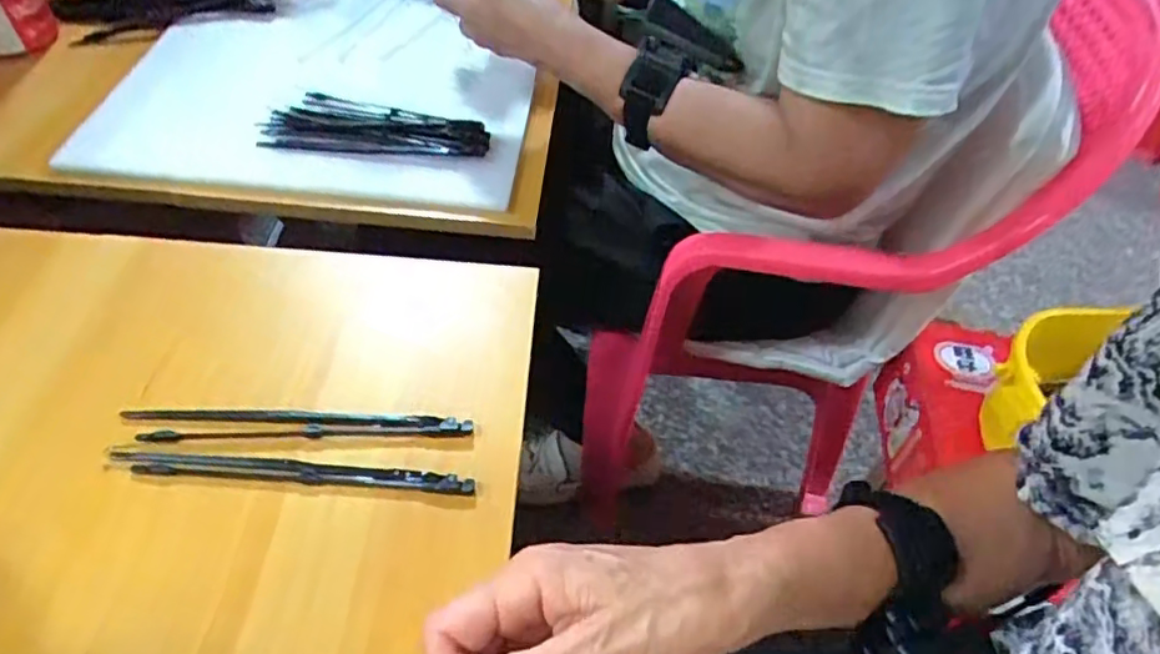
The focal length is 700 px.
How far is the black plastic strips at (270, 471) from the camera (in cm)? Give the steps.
Opposite edges: (109, 459), (476, 482)
Physical size ≈ 19.6 cm
Size in pixels = √((476 − 109)² + (482 − 459)²) = 368 px
Depth = focal length × physical size / size in pixels = 700 × 19.6 / 368 = 37.3 cm
